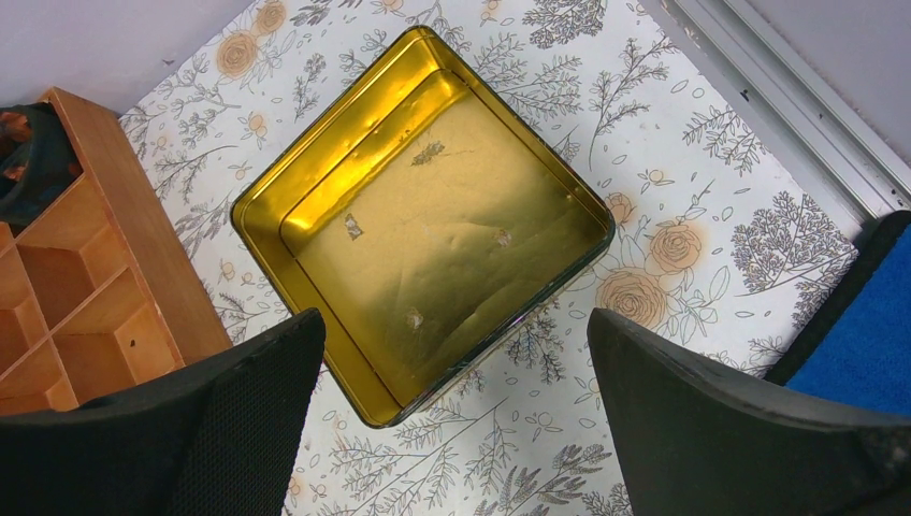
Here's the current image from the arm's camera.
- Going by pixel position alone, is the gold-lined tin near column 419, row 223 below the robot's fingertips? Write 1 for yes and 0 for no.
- 0.
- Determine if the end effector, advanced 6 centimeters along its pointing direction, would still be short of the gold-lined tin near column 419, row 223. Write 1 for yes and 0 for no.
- 1
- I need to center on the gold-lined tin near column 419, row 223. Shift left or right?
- Easy: left.
